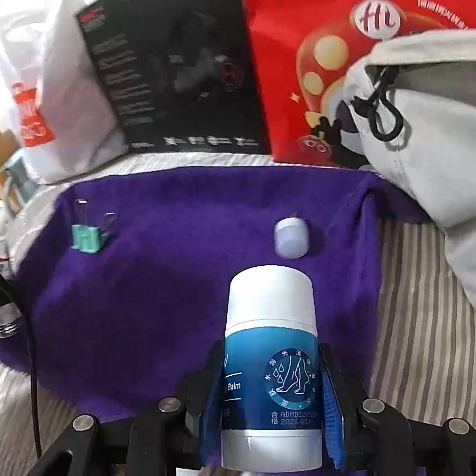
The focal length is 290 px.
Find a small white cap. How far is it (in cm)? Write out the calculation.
Position in the image: (290, 237)
Endpoints: (291, 217), (291, 259)
Size in pixels = 259 - 217 = 42 px
True size: about 3.0 cm
Distance from the camera = focal length * true size / size in pixels = 290 * 3.0 / 42 = 20.7 cm
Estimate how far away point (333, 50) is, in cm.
16.5
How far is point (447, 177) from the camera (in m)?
0.129
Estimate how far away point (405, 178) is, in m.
0.143
